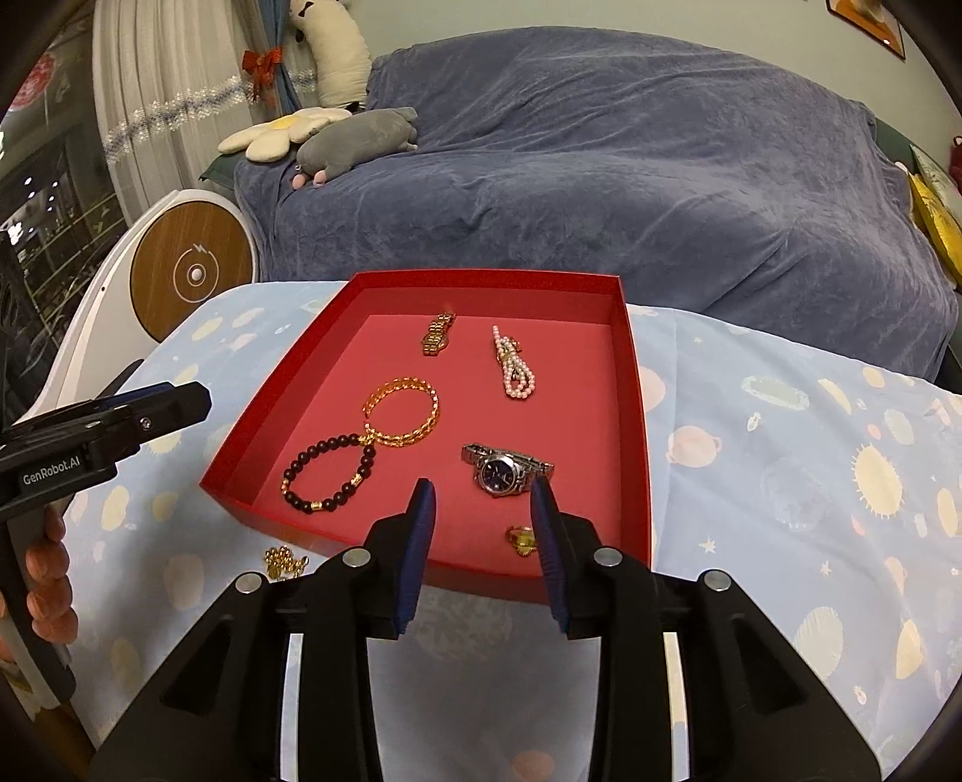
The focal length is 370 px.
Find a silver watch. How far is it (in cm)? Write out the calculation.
Position in the image: (505, 473)
Opposite edges: (500, 496), (509, 450)
Size in pixels = sqrt((509 - 500)^2 + (496 - 450)^2) = 47 px
True size ≈ 2.7 cm
Distance from the camera = focal length * true size / size in pixels = 370 * 2.7 / 47 = 21.3 cm
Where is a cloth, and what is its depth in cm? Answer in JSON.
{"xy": [793, 411], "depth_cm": 21.2}
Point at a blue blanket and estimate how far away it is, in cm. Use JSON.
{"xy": [739, 193], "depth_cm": 59.5}
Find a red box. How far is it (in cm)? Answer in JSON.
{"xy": [582, 419], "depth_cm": 23.9}
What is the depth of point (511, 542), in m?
0.184
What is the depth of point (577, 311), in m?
0.306
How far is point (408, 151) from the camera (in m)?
1.041
